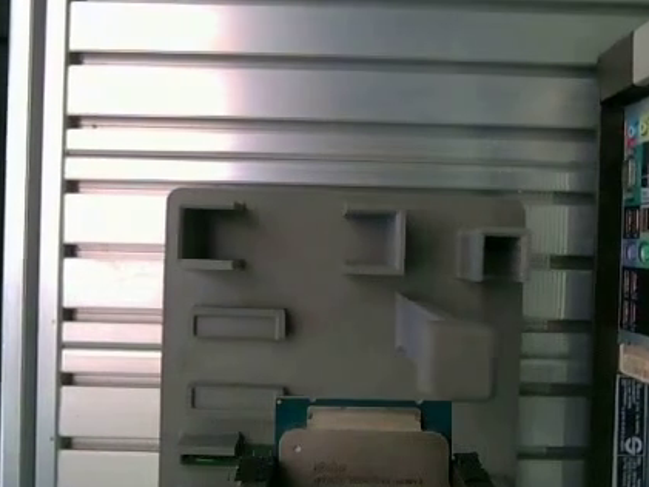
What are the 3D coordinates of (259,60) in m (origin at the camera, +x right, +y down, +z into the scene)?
(-0.040, -0.113, 0.379)

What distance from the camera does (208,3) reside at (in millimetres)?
379

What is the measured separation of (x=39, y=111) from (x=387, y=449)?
1.076ft

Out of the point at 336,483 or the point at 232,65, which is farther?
the point at 232,65

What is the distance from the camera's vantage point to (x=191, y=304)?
0.371 meters

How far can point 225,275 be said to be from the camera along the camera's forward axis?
0.372 m

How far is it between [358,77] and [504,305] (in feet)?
0.547

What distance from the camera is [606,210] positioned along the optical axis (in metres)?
0.359

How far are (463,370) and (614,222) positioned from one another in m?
0.184

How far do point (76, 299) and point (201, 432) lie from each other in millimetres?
113

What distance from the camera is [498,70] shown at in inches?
14.99

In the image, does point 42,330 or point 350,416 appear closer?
point 350,416

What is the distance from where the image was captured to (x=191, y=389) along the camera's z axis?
360mm

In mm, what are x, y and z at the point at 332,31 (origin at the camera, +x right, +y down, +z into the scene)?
(5, -132, 379)

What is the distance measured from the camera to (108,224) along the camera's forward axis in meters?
0.380

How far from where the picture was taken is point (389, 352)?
37.2cm
